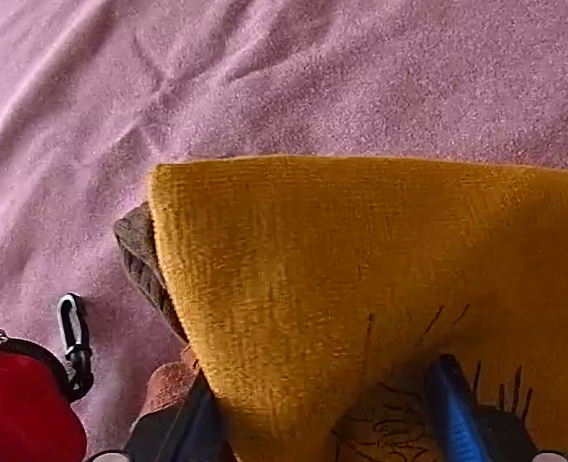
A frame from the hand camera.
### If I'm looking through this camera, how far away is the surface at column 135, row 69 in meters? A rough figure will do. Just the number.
0.23

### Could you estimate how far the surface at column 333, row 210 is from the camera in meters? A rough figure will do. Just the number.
0.11

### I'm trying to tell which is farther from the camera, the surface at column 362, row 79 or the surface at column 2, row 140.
surface at column 2, row 140

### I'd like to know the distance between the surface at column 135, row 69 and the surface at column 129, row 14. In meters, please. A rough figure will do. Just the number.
0.04

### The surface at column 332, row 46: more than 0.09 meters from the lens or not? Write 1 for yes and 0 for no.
1

